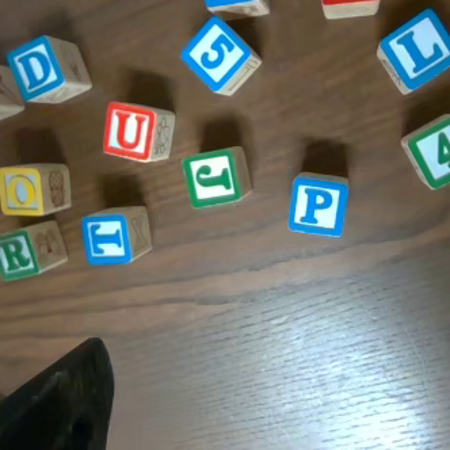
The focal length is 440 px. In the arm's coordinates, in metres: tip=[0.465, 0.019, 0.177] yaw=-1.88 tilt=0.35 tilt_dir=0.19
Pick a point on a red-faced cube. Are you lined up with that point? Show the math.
Red-faced cube: pixel (138, 125)
Going straight down, the gripper lands at: (321, 234)
Gap right in the image ≈ -0.105 m
Gap up in the image ≈ 0.060 m
Image right, in the arm's axes = (cos(yaw), sin(yaw)) = (cos(-1.88), sin(-1.88)) = (-0.304, -0.953)
Image up, in the arm's axes = (-sin(yaw), cos(yaw)) = (0.953, -0.304)
Move = gap right × image right + gap up × image up = -0.105 × (-0.304, -0.953) + 0.060 × (0.953, -0.304) = (0.089, 0.082) m
Target = tip + move = (0.465, 0.019) + (0.089, 0.082) = (0.554, 0.101) m
Length of the move = √(0.089² + 0.082²) = 0.121 m
Lined up (within 0.02 m)? 0.121 ≥ 0.02, so no
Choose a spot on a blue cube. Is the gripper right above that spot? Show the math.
Blue cube: pixel (419, 52)
Going straight down, the gripper lands at: (321, 234)
Gap right in the image ≈ 0.048 m
Gap up in the image ≈ 0.096 m
Image right, in the arm's axes = (cos(yaw), sin(yaw)) = (cos(-1.88), sin(-1.88)) = (-0.304, -0.953)
Image up, in the arm's axes = (-sin(yaw), cos(yaw)) = (0.953, -0.304)
Move = gap right × image right + gap up × image up = 0.048 × (-0.304, -0.953) + 0.096 × (0.953, -0.304) = (0.077, -0.075) m
Target = tip + move = (0.465, 0.019) + (0.077, -0.075) = (0.542, -0.056) m
Length of the move = √(0.077² + (-0.075)²) = 0.107 m
Lined up (within 0.02 m)? 0.107 ≥ 0.02, so no
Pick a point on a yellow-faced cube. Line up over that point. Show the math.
Yellow-faced cube: pixel (34, 185)
Going straight down, the gripper lands at: (321, 234)
Gap right in the image ≈ -0.177 m
Gap up in the image ≈ 0.024 m
Image right, in the arm's axes = (cos(yaw), sin(yaw)) = (cos(-1.88), sin(-1.88)) = (-0.304, -0.953)
Image up, in the arm's axes = (-sin(yaw), cos(yaw)) = (0.953, -0.304)
Move = gap right × image right + gap up × image up = -0.177 × (-0.304, -0.953) + 0.024 × (0.953, -0.304) = (0.077, 0.161) m
Target = tip + move = (0.465, 0.019) + (0.077, 0.161) = (0.542, 0.180) m
Length of the move = √(0.077² + 0.161²) = 0.178 m
Lined up to begin with (within 0.02 m)? 0.178 ≥ 0.02, so no
